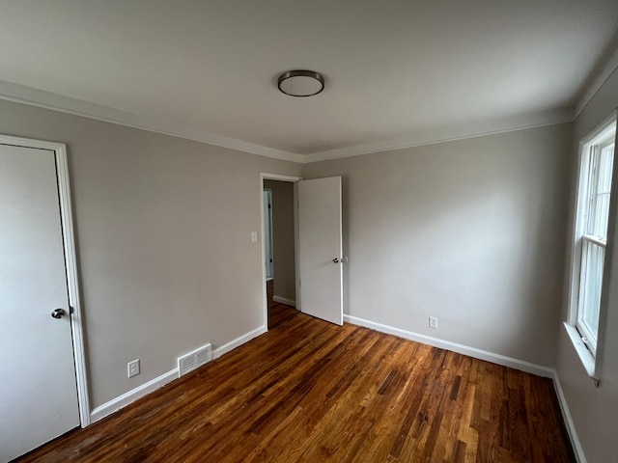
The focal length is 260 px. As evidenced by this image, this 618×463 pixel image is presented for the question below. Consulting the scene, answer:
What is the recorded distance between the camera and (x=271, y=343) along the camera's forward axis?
303 centimetres

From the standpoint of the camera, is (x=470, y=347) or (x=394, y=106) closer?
(x=394, y=106)

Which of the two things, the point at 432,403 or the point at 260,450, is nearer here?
the point at 260,450

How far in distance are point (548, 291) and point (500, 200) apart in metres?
0.87

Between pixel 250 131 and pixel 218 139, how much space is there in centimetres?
35

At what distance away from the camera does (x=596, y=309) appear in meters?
1.67

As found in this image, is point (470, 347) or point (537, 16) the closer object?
point (537, 16)

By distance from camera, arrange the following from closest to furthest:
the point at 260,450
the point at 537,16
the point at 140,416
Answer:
the point at 537,16, the point at 260,450, the point at 140,416

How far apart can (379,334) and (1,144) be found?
3594mm

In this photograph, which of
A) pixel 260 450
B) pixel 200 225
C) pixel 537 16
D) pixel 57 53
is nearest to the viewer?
pixel 537 16

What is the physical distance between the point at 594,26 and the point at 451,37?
0.57m

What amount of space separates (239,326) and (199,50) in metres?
2.62

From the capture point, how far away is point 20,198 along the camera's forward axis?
1.60 m

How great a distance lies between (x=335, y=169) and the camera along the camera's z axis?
3.49 metres

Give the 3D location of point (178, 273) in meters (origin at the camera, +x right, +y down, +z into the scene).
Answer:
(-1.19, 0.38, 2.40)

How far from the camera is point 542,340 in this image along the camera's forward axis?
7.66 feet

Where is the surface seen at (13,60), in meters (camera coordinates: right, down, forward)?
(-1.50, -0.87, 1.34)

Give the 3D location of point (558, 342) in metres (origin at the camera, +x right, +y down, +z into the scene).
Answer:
(2.10, 0.94, 2.22)

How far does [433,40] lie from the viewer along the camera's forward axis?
123cm

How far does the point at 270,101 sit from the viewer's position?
189cm

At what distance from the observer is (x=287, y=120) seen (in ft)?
7.45

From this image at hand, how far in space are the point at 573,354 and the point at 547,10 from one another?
6.75ft

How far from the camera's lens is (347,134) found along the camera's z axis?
2.77 m
